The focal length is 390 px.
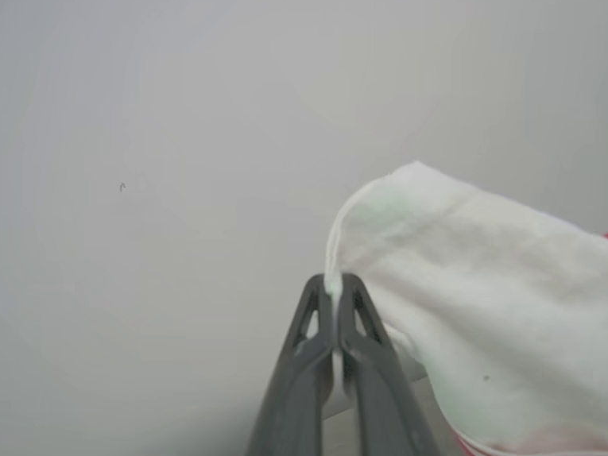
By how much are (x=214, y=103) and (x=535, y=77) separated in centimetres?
36.0

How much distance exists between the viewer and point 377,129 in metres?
0.409

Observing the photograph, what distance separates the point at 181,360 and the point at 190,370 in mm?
21

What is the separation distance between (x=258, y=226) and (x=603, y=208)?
0.480m

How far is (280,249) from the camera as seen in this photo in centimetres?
45.5

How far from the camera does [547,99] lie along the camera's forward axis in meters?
0.432

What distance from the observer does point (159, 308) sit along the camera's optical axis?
0.464 m

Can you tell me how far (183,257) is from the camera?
17.25 inches

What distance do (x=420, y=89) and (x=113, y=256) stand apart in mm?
365

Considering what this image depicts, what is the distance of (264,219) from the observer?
431 millimetres

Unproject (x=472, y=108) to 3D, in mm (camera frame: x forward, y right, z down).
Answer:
(421, 187, -134)

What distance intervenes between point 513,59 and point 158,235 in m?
0.434

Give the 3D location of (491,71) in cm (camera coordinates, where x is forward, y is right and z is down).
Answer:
(42.1, 20.9, -17.7)

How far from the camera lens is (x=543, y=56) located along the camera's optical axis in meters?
0.429

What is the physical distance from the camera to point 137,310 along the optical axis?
45.6cm

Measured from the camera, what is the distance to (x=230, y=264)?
0.456m

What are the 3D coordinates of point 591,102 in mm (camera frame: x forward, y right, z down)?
(433, 341, -150)

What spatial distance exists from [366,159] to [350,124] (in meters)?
0.041
